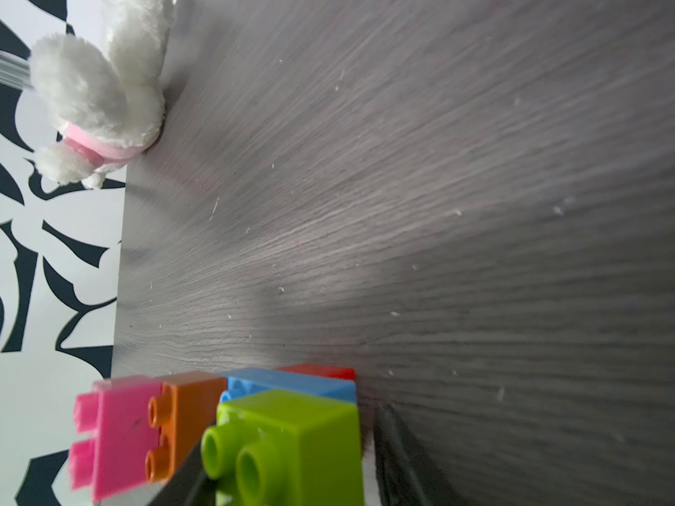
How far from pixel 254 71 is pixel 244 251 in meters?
0.12

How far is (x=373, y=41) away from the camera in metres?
0.12

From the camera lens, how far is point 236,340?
7.01 inches

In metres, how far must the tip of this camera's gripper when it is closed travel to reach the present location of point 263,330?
0.07

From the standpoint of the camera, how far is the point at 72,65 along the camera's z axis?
0.742 feet

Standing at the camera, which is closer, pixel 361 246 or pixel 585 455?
pixel 585 455

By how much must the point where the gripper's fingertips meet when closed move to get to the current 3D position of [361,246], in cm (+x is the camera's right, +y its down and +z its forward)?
(1.6, -5.4, 2.1)

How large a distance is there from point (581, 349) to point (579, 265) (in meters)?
0.02

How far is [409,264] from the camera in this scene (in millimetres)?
100

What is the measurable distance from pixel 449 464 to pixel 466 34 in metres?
0.12

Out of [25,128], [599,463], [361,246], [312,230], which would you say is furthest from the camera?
[25,128]

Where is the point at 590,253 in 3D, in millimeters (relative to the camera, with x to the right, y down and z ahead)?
(58, 0, 70)

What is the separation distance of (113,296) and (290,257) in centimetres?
60.2

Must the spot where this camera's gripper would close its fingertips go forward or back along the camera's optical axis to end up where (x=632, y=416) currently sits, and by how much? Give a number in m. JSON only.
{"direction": "back", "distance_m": 0.032}

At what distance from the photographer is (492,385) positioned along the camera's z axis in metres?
0.08

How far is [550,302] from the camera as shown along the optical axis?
7.4 cm

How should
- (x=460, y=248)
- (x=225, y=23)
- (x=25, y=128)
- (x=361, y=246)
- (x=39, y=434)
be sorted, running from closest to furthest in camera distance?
(x=460, y=248) < (x=361, y=246) < (x=225, y=23) < (x=39, y=434) < (x=25, y=128)

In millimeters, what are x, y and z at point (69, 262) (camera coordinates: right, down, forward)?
(-519, 16, 508)

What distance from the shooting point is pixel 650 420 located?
6.1cm

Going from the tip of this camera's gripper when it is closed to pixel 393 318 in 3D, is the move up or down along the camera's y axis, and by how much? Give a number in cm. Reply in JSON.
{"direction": "up", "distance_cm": 2.9}

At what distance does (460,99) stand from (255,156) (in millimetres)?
130

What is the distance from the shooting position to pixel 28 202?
479 mm

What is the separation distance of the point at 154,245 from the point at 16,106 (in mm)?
463

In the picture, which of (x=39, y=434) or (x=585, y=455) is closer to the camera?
(x=585, y=455)

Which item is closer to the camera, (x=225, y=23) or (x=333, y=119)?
(x=333, y=119)

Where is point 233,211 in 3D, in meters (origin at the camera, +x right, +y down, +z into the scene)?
(-0.076, -0.028, 0.199)

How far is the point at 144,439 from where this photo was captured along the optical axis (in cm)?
9.1
